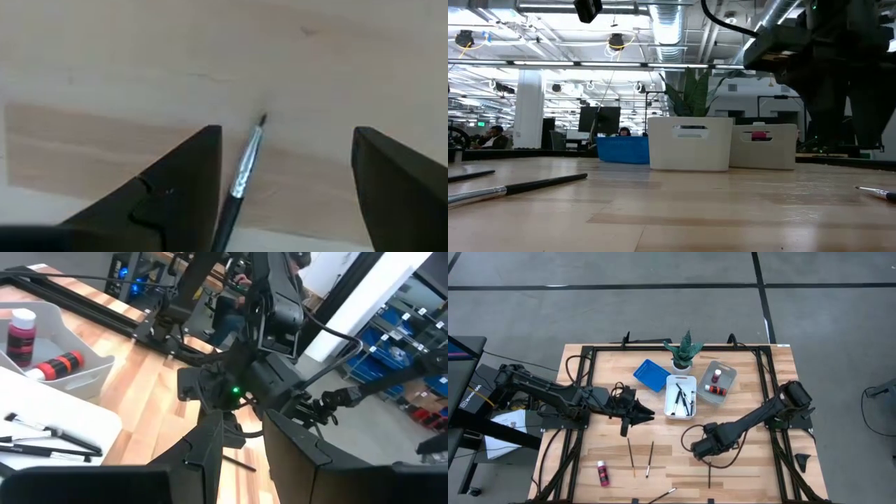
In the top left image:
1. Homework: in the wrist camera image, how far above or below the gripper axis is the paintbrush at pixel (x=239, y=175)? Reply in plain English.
In the wrist camera image, the vertical offset of the paintbrush at pixel (x=239, y=175) from the gripper's pointing line is 3.6 centimeters down.
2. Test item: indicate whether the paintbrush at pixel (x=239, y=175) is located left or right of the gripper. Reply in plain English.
The paintbrush at pixel (x=239, y=175) lies to the gripper's left.
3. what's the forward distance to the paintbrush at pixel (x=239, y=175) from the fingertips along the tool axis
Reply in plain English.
For the fingertips to be even with the paintbrush at pixel (x=239, y=175), the arm must advance 3.7 centimeters.
